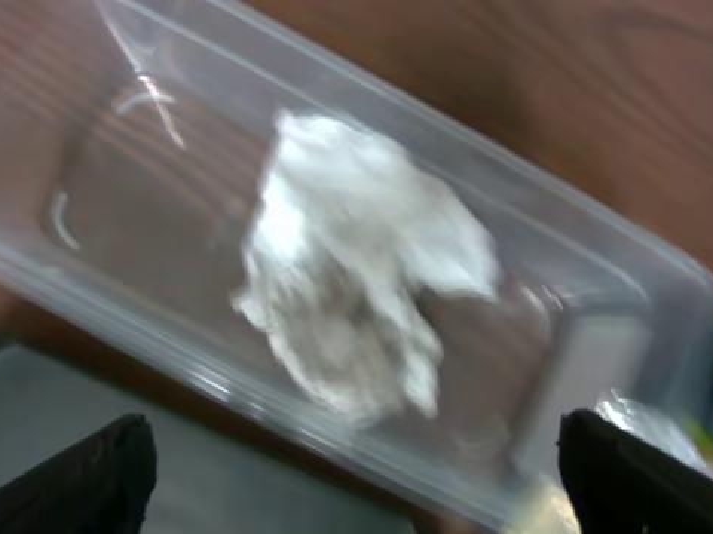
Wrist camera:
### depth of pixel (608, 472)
Estimated at 3.1 in.

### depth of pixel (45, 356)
Estimated at 9.7 in.

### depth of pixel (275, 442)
Estimated at 10.1 in.

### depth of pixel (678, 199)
Estimated at 12.5 in.

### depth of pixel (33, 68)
Estimated at 10.5 in.

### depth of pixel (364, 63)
Estimated at 11.8 in.

